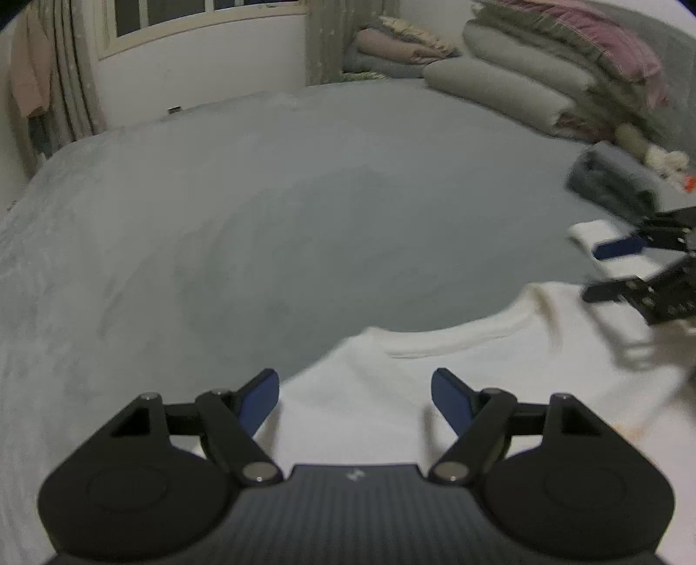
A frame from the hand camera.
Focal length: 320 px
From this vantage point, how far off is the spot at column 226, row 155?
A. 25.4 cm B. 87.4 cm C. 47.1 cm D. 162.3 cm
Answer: C
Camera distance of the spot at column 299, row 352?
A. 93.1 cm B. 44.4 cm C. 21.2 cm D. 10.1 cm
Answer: C
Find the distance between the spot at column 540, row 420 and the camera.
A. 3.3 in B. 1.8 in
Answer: A
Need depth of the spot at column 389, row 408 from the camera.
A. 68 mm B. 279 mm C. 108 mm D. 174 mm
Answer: D
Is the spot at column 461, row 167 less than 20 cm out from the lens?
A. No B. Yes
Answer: A
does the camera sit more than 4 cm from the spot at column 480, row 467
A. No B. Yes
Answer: B
